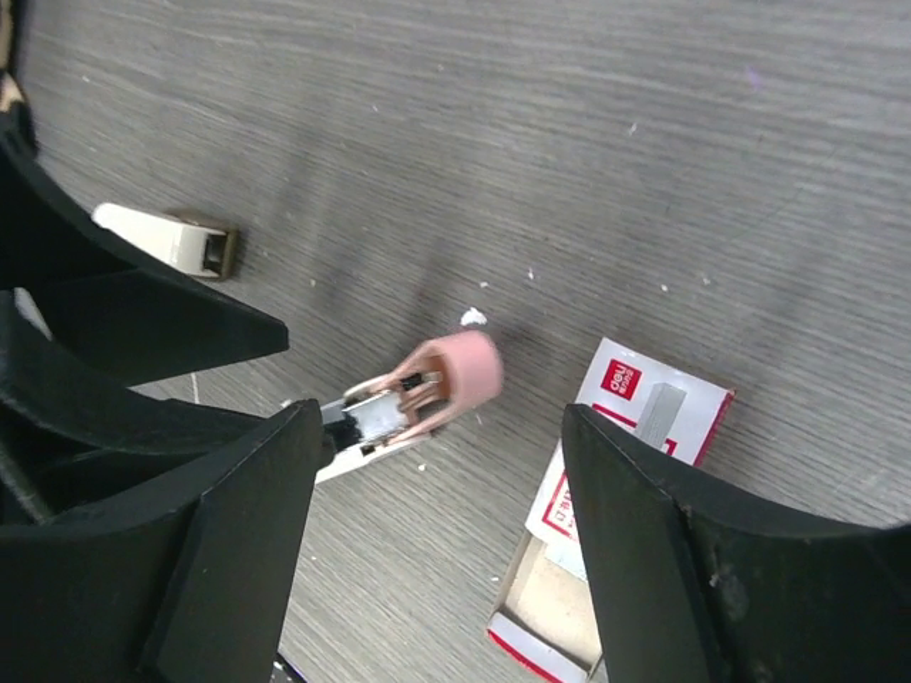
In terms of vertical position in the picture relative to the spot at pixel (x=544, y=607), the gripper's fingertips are further up.
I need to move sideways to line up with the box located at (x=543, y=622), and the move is 3.5cm right.
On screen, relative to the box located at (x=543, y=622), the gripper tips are higher.
